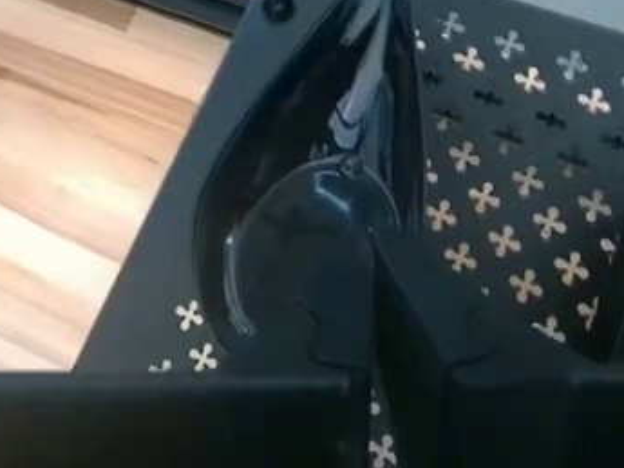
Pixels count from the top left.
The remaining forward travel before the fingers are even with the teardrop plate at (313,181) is 0.034 m.
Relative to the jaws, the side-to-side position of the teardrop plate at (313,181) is 0.011 m to the left.
